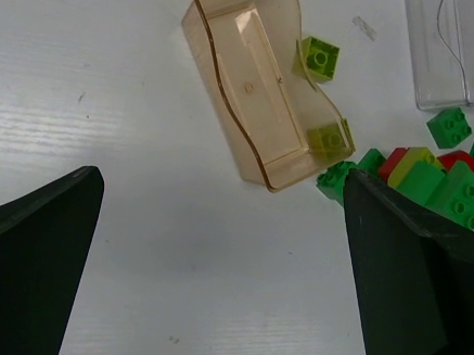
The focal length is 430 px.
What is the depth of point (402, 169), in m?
0.346
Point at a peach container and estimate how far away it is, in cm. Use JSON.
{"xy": [210, 62], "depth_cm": 34.7}
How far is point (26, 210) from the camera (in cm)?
10.2
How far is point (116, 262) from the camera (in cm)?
33.8
